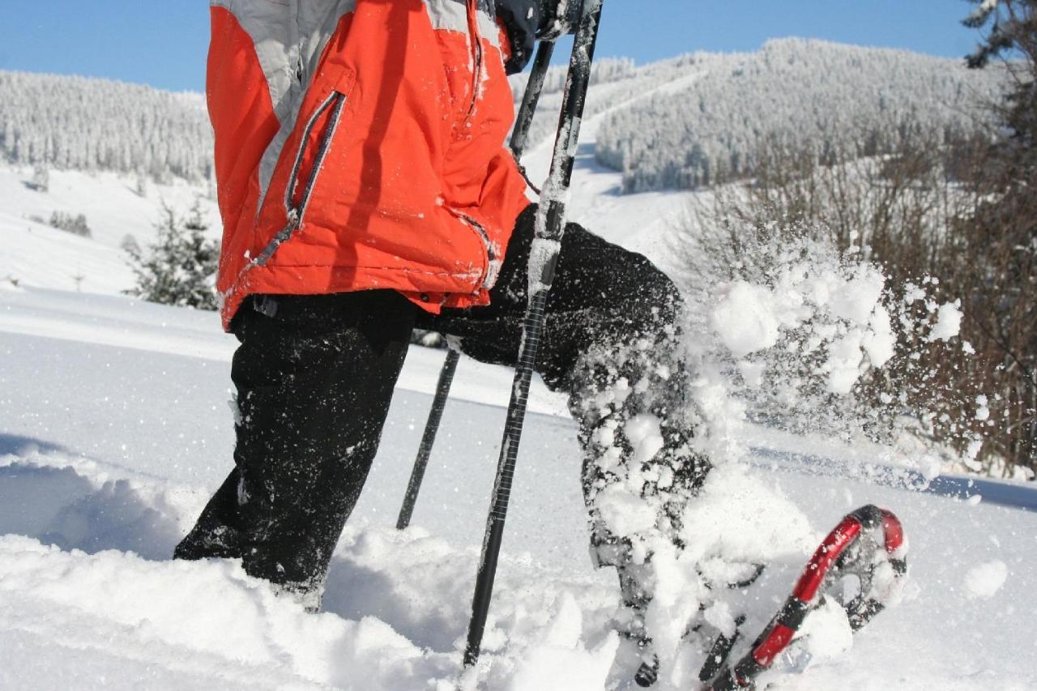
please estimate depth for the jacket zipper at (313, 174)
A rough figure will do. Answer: Its depth is about 5 feet.
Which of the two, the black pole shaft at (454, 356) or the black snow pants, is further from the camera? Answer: I'd go with the black pole shaft.
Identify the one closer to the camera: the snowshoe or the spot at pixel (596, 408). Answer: The nearer one is the snowshoe.
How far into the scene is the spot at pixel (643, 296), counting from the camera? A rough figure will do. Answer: The depth is 5 feet.
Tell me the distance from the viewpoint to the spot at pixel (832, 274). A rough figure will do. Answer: Around 6 feet.
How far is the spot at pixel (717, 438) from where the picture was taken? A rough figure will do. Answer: The spot at pixel (717, 438) sits about 5 feet away.
